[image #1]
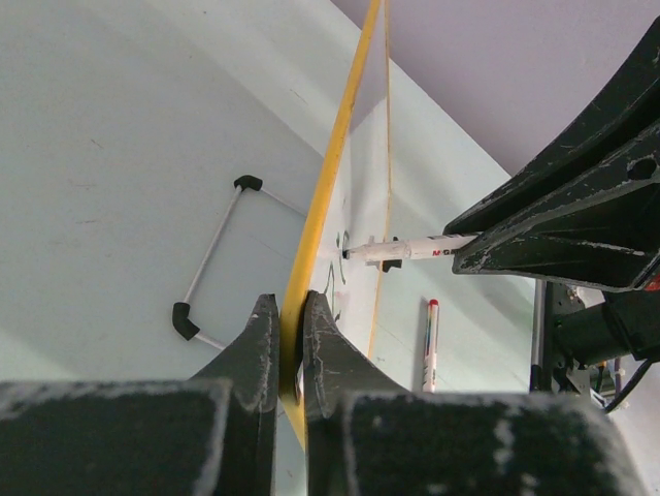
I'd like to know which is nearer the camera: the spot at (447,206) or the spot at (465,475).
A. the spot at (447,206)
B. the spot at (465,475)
B
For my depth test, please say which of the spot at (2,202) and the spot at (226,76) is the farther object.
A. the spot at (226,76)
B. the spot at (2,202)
A
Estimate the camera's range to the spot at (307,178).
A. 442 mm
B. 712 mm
A
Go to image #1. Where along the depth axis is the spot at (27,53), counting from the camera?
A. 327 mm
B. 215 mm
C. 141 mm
A
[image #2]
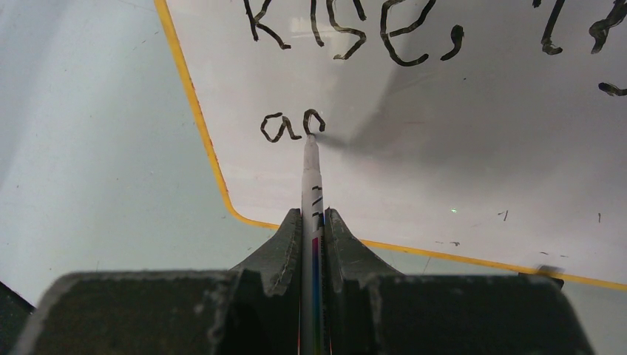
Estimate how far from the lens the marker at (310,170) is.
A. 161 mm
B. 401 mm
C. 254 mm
A
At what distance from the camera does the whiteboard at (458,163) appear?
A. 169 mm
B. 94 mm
A
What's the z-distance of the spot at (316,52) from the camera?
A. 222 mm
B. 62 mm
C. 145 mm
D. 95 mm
C
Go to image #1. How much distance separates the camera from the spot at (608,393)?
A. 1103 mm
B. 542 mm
B
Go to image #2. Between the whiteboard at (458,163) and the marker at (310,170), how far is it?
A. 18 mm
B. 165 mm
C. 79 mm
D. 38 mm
C
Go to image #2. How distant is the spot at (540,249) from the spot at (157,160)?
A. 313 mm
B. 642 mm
A
